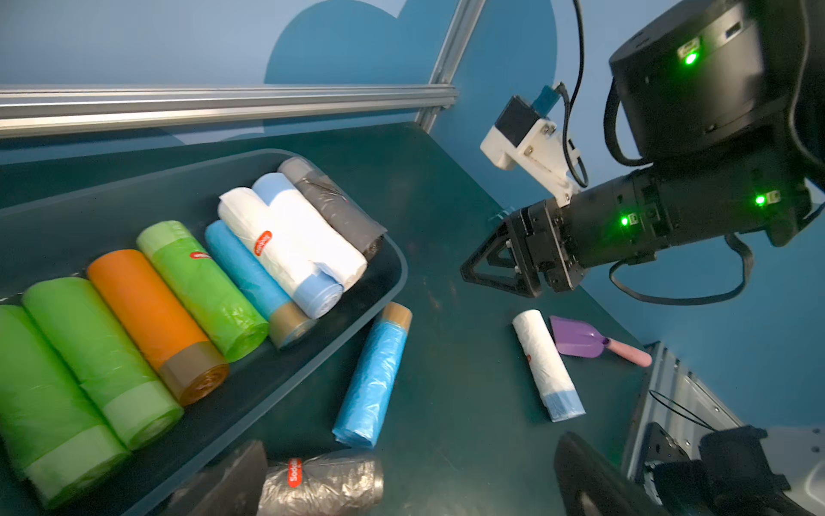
Which way should a wrist camera swing, left or right, to re-center its view from the grey roll located at <348, 219> to the orange roll located at <187, 360>?
left
If I poke the right side of the grey roll located at <348, 219>, as seen in the image, does it move closer to the orange roll located at <187, 360>?
yes
